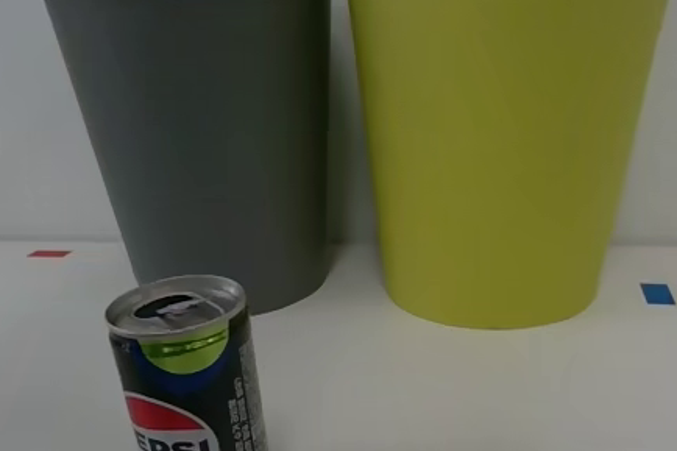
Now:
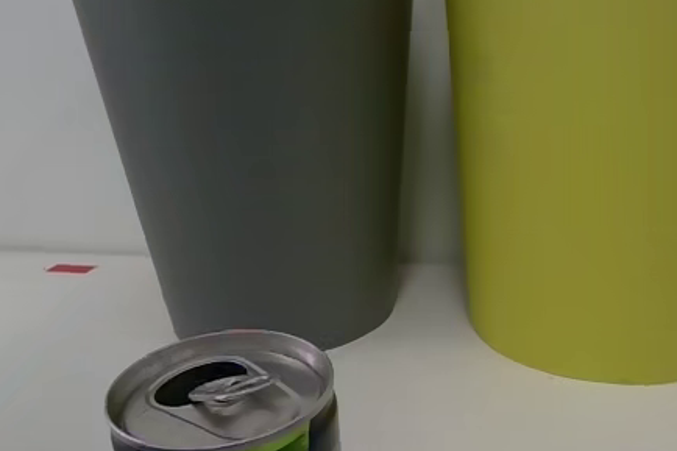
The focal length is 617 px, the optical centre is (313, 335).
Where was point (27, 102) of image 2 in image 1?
[6, 106]
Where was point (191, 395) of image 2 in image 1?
[157, 311]
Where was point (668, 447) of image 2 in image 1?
[515, 371]
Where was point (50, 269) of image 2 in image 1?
[32, 254]
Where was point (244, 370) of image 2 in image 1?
[190, 298]
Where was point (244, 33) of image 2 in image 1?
[193, 63]
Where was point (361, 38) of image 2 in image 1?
[285, 64]
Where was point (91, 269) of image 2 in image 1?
[67, 253]
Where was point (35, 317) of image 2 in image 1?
[22, 294]
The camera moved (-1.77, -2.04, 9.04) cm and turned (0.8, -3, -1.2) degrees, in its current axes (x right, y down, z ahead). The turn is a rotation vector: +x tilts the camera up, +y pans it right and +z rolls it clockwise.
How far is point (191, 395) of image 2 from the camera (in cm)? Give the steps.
Match in image 1: (157, 311)
Lens distortion: small
Corrected for the turn = (157, 311) rotated by (-0.8, 3, 1.2) degrees = (191, 317)
Disparity in y = 317 - 395 = -78 px
Pixels from centre = 317 - 335 = -18 px
Depth = (focal length · move down - pixels from centre · move ahead) / disparity = (617 · (-2.04) - (-18) · 9.04) / (-78) = (-1258.68 - (-162.72)) / (-78) = -1095.96 / (-78) = 14.1 cm
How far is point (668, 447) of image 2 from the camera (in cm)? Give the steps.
Match in image 1: (515, 371)
Lens distortion: small
Corrected for the turn = (515, 371) rotated by (-0.8, 3, 1.2) degrees = (551, 385)
Disparity in x = 551 - 668 = -117 px
Pixels from centre = 551 - 313 = 238 px
Depth = (focal length · move right - pixels from centre · move ahead) / disparity = (617 · (-1.77) - 238 · 9.04) / (-117) = (-1092.09 - 2151.52) / (-117) = -3243.61 / (-117) = 27.7 cm
